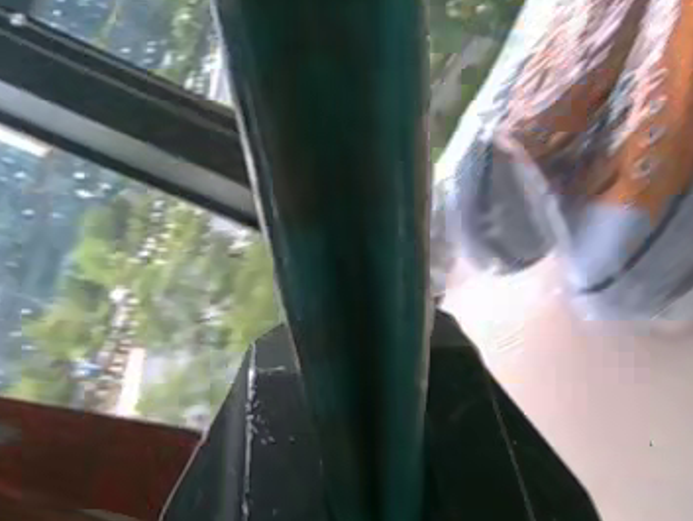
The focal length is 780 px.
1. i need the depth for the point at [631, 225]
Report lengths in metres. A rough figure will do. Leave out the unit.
0.38
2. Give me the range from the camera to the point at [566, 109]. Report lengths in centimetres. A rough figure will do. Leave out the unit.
41
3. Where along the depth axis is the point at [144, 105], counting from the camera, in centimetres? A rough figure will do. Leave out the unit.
90
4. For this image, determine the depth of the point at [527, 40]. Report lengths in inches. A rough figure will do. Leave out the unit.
18
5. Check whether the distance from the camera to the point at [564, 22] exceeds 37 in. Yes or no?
no
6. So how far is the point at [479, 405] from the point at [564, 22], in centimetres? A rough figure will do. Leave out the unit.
41
